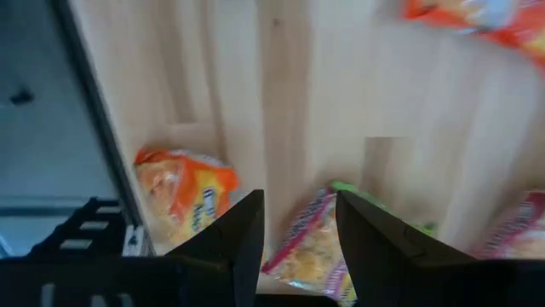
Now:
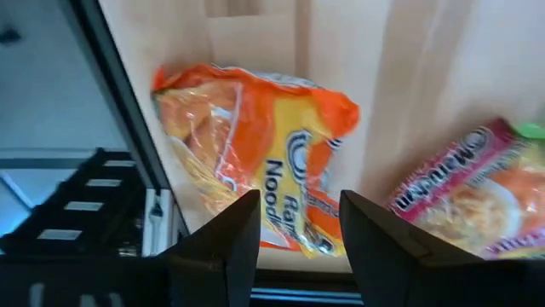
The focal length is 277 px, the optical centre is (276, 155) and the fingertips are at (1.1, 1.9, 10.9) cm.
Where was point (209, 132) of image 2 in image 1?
[163, 188]
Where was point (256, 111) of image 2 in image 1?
[190, 176]
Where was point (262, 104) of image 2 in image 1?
[193, 172]
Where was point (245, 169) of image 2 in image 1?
[182, 209]
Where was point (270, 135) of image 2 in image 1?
[195, 190]
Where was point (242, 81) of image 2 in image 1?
[182, 160]
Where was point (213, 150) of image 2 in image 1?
[165, 199]
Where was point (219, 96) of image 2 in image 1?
[169, 168]
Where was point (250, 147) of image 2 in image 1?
[185, 196]
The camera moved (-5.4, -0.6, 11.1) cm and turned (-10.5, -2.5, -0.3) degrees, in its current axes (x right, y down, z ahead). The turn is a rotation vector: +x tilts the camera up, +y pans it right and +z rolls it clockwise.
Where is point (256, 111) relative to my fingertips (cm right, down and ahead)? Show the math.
Same point in image 1: (190, 176)
Lens distortion: small
Corrected for the turn = (190, 176) rotated by (10.5, 2.5, 0.3) degrees = (203, 125)
Disparity in x = 203 - 256 = -53 px
Pixels from centre = 203 - 276 = -73 px
Depth = (focal length * move right - pixels from centre * move ahead) / disparity = (277 * (-5.4) - (-73) * 11.1) / (-53) = (-1495.8 - (-810.3)) / (-53) = -685.5 / (-53) = 12.9 cm
Right of the camera = (x - centre x) * depth / focal length = (256 - 276) * 12.9 / 277 = -0.9 cm
Down from the camera = (y - centre y) * depth / focal length = (111 - 155) * 12.9 / 277 = -2.0 cm
From the fingertips = (right, down, depth) - fingertips = (-0.9, -2.0, 12.9) - (1.1, 1.9, 10.9) = (-2.0, -3.9, 2.0) cm
If I closed now, would that point be between the fingertips? no
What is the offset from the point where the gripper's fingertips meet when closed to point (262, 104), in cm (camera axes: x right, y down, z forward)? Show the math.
Same point in image 1: (193, 172)
Lens distortion: small
Corrected for the turn = (193, 172) rotated by (10.5, 2.5, 0.3) degrees = (206, 121)
Disparity in x = 206 - 262 = -56 px
Pixels from centre = 206 - 276 = -70 px
Depth = (focal length * move right - pixels from centre * move ahead) / disparity = (277 * (-5.4) - (-70) * 11.1) / (-56) = (-1495.8 - (-777)) / (-56) = -718.8 / (-56) = 12.8 cm
Right of the camera = (x - centre x) * depth / focal length = (262 - 276) * 12.8 / 277 = -0.6 cm
Down from the camera = (y - centre y) * depth / focal length = (104 - 155) * 12.8 / 277 = -2.4 cm
From the fingertips = (right, down, depth) - fingertips = (-0.6, -2.4, 12.8) - (1.1, 1.9, 10.9) = (-1.7, -4.3, 1.9) cm
If I closed now, would that point be between the fingertips? no
